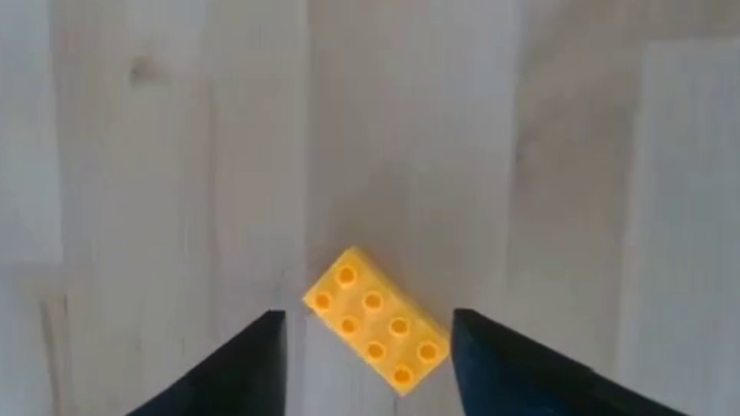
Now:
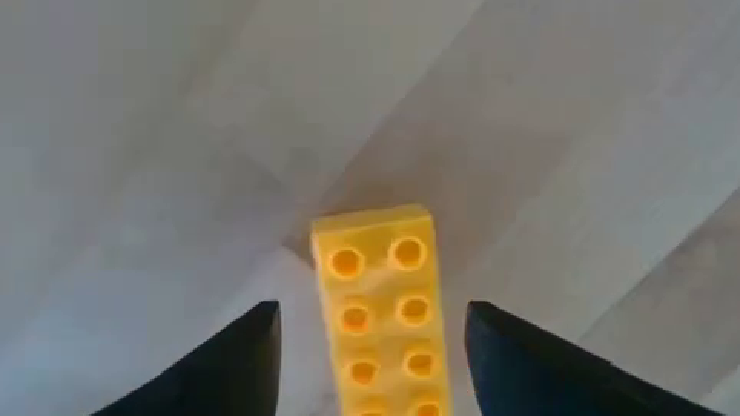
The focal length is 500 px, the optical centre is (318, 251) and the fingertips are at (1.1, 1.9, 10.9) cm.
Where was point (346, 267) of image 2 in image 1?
[325, 304]
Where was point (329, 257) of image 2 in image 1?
[313, 302]
